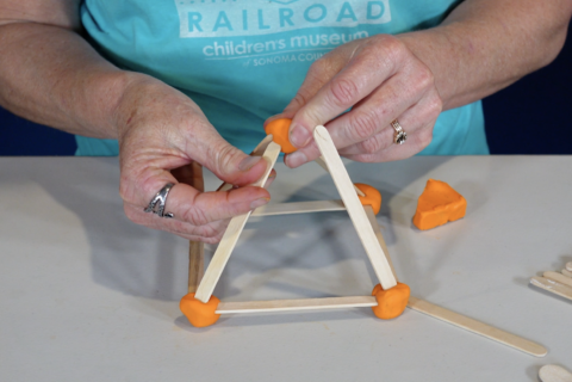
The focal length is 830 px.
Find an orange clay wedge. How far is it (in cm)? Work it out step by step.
Pixel: (439, 205)
Endpoints: (414, 221), (459, 193)
Size in the image = sqrt((459 - 414)^2 + (221 - 193)^2) = 53 px
Actual size ≈ 3.7 cm
Depth = focal length * actual size / size in the image = 830 * 3.7 / 53 = 57.9 cm
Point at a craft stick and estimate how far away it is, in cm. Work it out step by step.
Pixel: (354, 208)
Endpoints: (317, 127), (390, 288)
Size in the image = sqrt((390 - 317)^2 + (288 - 127)^2) = 177 px
Actual size ≈ 10.7 cm
Depth = focal length * actual size / size in the image = 830 * 10.7 / 177 = 50.2 cm
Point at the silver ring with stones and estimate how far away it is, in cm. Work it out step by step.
Pixel: (160, 202)
Endpoints: (156, 214), (167, 183)
Size in the image = sqrt((167 - 156)^2 + (214 - 183)^2) = 33 px
Actual size ≈ 2.0 cm
Depth = focal length * actual size / size in the image = 830 * 2.0 / 33 = 50.3 cm
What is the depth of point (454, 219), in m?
0.581
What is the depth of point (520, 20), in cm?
63.7
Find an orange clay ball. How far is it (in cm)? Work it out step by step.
Pixel: (199, 310)
Endpoints: (179, 303), (219, 316)
Size in the image = sqrt((219 - 179)^2 + (316 - 303)^2) = 42 px
Actual size ≈ 2.6 cm
Depth = focal length * actual size / size in the image = 830 * 2.6 / 42 = 51.4 cm
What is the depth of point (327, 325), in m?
0.498
